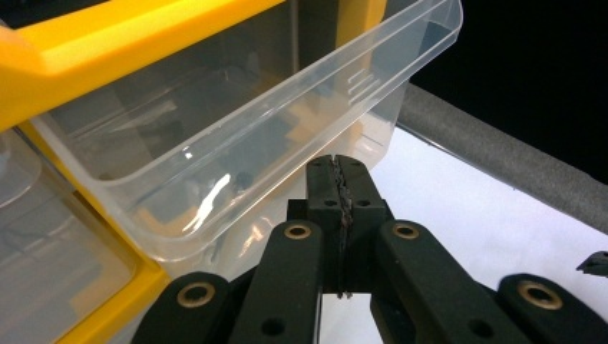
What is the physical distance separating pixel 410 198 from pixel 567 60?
0.871 m

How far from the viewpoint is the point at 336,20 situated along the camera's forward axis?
0.145 m

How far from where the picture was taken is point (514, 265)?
351 mm

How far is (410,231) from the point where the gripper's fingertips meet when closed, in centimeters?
4.2

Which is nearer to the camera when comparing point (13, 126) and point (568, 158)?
point (13, 126)

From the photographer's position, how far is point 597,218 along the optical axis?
1.037 metres

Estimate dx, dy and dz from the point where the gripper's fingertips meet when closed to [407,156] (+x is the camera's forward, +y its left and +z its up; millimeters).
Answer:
(340, -142, 30)

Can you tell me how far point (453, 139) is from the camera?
49.68 inches

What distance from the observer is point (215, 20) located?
7.8 cm

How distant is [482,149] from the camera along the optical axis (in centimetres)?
122.6

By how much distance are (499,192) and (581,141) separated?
909 millimetres

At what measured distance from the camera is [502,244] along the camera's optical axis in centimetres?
36.8

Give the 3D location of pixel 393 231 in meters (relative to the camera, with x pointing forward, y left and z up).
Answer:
(0.075, -0.021, -0.014)

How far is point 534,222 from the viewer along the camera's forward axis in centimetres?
38.6

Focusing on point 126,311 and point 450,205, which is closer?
point 126,311

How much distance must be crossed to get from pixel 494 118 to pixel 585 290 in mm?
1009

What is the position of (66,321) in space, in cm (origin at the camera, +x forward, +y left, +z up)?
(11.0, 8.5, -5.3)

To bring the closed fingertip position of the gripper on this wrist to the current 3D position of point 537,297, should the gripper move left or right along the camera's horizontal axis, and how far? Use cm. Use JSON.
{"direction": "right", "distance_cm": 3.3}

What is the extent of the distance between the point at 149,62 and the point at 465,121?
57.01 inches

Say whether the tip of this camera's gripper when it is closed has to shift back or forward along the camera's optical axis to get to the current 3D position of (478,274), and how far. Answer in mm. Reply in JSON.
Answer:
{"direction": "forward", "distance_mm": 231}

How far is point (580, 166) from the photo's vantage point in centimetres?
107.8

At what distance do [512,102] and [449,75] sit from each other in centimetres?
24.0

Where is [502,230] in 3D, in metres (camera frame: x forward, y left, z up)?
(0.379, -0.244, -0.071)

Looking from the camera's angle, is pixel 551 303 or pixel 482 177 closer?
pixel 551 303

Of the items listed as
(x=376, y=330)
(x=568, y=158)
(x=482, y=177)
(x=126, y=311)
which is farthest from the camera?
(x=568, y=158)

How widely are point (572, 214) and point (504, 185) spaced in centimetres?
91.7

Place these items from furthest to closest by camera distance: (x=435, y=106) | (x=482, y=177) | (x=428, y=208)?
(x=435, y=106), (x=482, y=177), (x=428, y=208)
